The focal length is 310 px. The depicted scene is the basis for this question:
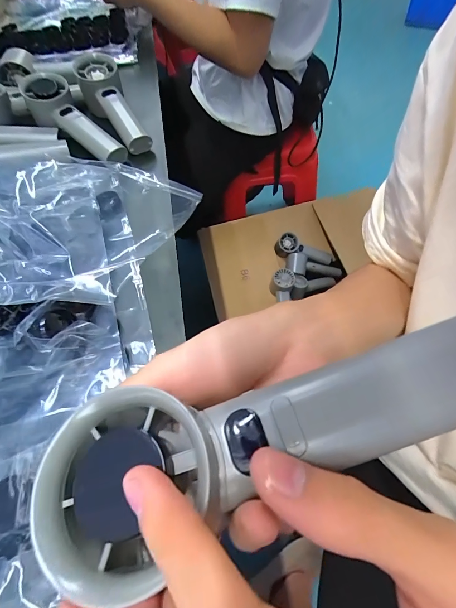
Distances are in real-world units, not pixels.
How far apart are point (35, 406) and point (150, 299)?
0.117m

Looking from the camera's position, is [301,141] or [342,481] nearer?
[342,481]

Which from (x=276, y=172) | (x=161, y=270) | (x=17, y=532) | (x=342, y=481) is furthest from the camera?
(x=276, y=172)

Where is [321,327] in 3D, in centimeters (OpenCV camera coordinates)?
(5.3, 1.3, 17.6)

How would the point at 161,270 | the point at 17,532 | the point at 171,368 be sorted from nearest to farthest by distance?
the point at 171,368 → the point at 17,532 → the point at 161,270

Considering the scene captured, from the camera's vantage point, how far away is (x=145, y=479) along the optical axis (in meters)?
0.085

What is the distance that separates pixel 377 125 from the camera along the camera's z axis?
874 millimetres

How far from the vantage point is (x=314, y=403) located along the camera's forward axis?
0.360 feet

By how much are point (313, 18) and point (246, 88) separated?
17.6 centimetres

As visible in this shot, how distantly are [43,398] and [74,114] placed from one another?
0.350 meters

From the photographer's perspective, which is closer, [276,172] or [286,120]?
[286,120]

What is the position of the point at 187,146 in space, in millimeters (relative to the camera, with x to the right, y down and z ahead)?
(-92, -358, 702)

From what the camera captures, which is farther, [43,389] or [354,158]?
[354,158]

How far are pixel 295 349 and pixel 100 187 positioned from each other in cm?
30.7

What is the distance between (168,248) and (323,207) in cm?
73.4

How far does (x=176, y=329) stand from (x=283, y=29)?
24.20 inches

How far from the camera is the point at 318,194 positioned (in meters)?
0.942

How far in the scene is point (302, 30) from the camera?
593 millimetres

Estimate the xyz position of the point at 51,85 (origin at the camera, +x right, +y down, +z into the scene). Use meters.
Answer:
(-0.229, -0.283, 0.401)

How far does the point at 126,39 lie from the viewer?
543 mm

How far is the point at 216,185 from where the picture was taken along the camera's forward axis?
2.676 ft

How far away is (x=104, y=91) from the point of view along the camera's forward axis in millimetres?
409

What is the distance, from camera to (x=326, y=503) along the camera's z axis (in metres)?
0.084
